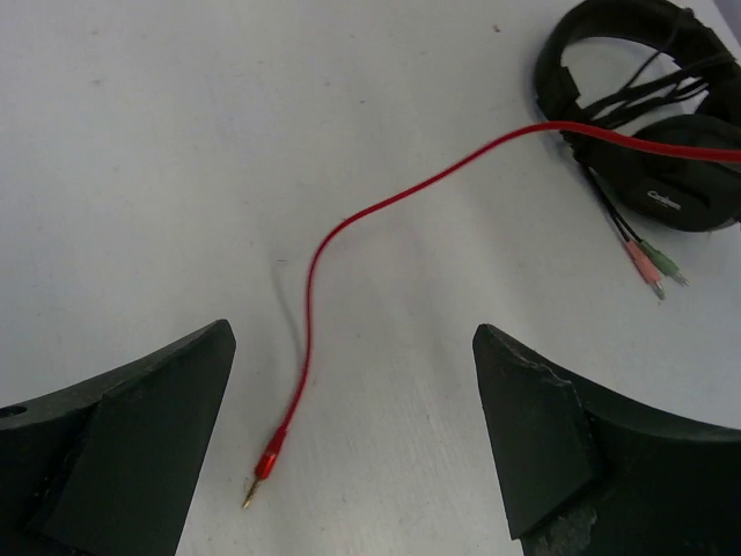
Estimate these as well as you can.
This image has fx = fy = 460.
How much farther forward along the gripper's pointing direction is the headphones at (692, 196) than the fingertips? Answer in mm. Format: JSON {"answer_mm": 142}
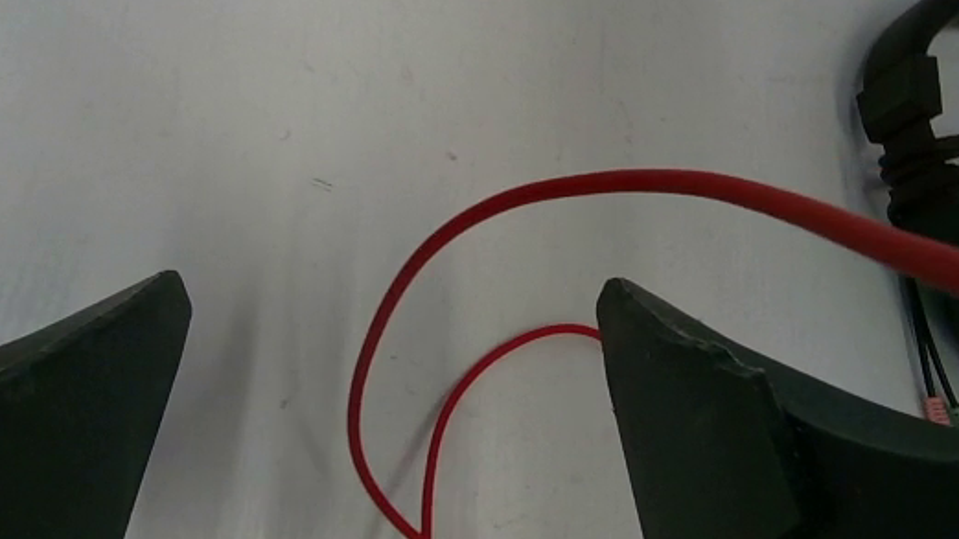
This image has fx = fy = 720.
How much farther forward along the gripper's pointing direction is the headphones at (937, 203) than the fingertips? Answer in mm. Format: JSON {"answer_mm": 88}
